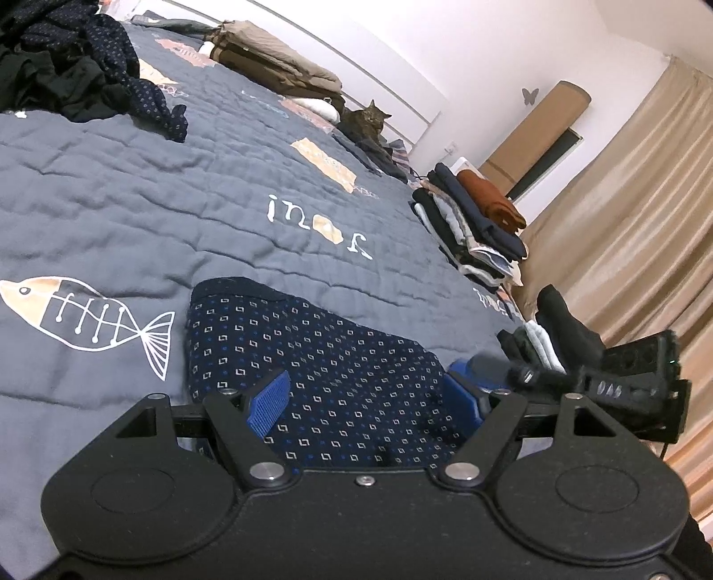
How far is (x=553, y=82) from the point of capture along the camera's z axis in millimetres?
1744

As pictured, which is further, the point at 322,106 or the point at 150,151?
the point at 322,106

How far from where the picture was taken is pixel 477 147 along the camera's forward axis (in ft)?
6.613

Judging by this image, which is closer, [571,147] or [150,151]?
[150,151]

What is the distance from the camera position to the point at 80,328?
149 mm

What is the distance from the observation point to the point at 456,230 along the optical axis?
34.86 inches

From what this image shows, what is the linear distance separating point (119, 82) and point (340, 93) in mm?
1251

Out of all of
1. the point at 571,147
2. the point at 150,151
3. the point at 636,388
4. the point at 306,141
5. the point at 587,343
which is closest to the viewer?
the point at 636,388

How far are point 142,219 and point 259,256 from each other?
13.5 centimetres

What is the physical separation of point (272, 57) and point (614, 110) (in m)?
2.010

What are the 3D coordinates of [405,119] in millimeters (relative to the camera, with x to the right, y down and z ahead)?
(229, -991, 1705)

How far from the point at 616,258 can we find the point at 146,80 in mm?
1832

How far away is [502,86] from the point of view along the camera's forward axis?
5.703ft

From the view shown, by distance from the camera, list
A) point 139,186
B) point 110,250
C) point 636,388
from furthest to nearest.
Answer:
point 139,186 → point 110,250 → point 636,388

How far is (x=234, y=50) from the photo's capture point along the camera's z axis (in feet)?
3.105

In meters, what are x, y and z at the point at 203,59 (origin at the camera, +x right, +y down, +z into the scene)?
(-0.578, -0.838, 0.862)

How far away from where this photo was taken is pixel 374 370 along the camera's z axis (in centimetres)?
25.5

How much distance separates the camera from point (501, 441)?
0.070 metres

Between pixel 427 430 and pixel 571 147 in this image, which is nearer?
pixel 427 430

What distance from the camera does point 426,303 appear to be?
1.839 ft

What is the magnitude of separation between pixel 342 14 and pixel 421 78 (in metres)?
0.589

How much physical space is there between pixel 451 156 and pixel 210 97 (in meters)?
1.734

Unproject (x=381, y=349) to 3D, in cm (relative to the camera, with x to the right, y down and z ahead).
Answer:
(1.4, 4.6, 27.9)
